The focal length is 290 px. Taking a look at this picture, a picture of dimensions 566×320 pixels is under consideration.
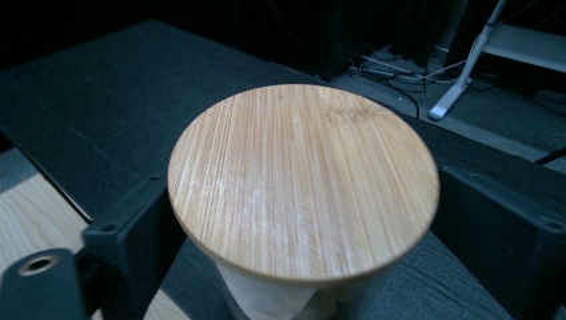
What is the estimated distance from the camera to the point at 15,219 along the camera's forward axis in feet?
1.453

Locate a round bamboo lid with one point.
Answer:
(301, 180)

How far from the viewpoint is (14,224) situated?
436 millimetres
